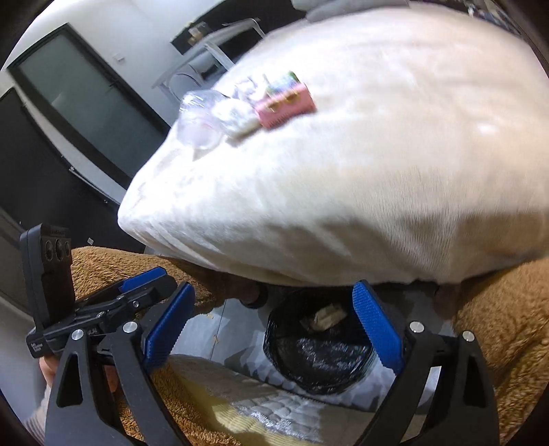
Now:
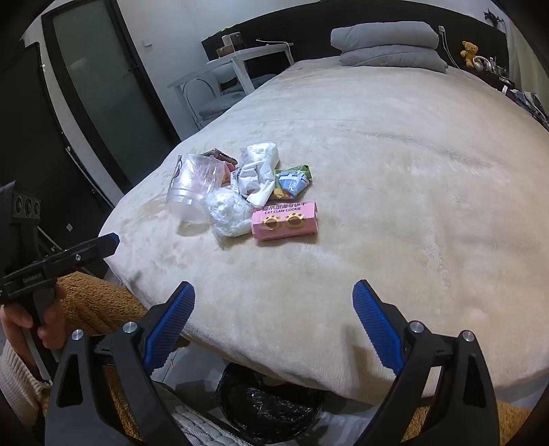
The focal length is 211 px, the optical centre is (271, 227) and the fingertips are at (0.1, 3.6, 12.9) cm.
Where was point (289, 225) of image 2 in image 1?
[288, 102]
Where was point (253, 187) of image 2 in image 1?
[251, 91]
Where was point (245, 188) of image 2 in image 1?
[245, 93]
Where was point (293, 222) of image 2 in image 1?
[291, 98]
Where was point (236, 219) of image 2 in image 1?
[243, 116]
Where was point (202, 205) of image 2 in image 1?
[212, 121]
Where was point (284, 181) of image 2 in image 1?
[276, 86]
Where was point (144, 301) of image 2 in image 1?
[168, 234]
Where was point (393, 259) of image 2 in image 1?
[386, 103]
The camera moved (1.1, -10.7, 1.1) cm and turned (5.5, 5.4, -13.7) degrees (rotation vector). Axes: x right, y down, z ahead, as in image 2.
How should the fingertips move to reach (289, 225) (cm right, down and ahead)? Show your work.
Match in image 1: (288, 102)
Lens distortion: too large to triangulate
Depth by eye ≈ 19.7 cm
Right of the camera = (x - centre x) * depth / focal length = (289 - 271) * 19.7 / 211 = 1.7 cm
Down from the camera = (y - centre y) * depth / focal length = (225 - 227) * 19.7 / 211 = -0.2 cm
From the fingertips = (right, down, depth) - fingertips = (1.7, -0.2, 19.7) - (0.1, 3.6, 12.9) = (1.6, -3.8, 6.8) cm
Would the fingertips close on that exact spot? no
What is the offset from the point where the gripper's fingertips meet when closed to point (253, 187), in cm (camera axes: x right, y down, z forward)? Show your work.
Match in image 1: (251, 91)
Lens distortion: too large to triangulate
Depth by eye ≈ 21.4 cm
Right of the camera = (x - centre x) * depth / focal length = (253 - 271) * 21.4 / 211 = -1.8 cm
Down from the camera = (y - centre y) * depth / focal length = (187 - 227) * 21.4 / 211 = -4.1 cm
From the fingertips = (right, down, depth) - fingertips = (-1.8, -4.1, 21.4) - (0.1, 3.6, 12.9) = (-1.9, -7.7, 8.5) cm
Would the fingertips close on that exact spot? no
